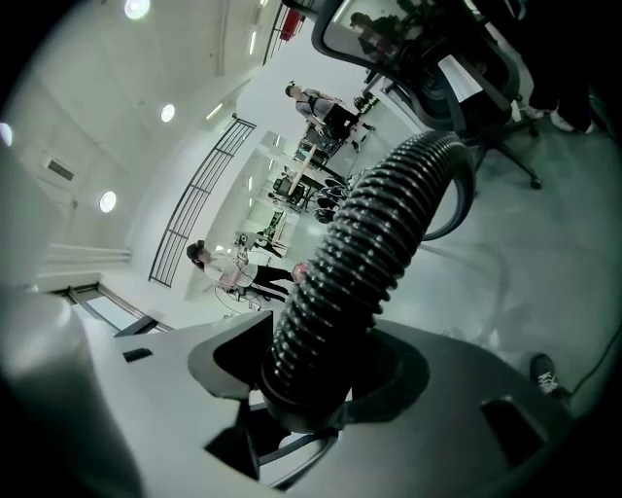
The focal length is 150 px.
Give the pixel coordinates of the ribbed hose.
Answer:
[374, 249]

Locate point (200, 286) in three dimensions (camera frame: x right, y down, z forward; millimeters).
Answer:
(-4011, 1653, 4768)

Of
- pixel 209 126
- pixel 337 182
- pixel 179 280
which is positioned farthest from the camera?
pixel 209 126

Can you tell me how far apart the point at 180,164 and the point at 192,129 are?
1636mm

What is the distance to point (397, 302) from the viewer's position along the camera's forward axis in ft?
2.797

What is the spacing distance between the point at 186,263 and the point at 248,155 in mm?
4141

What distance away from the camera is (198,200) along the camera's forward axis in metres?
4.017

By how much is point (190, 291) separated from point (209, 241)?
5.817ft

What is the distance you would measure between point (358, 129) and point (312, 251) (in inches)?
125.37

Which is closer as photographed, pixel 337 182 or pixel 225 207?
pixel 337 182

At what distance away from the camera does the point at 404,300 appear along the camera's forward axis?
81.1 cm

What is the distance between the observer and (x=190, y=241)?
3798mm

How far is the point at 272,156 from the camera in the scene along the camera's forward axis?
4787mm

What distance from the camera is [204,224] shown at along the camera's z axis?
398.2 cm

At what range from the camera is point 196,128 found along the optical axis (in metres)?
4.082

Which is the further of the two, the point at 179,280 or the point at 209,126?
the point at 209,126

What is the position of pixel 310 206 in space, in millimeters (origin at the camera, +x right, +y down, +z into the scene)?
(125, -1066, 4222)

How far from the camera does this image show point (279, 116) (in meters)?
3.925
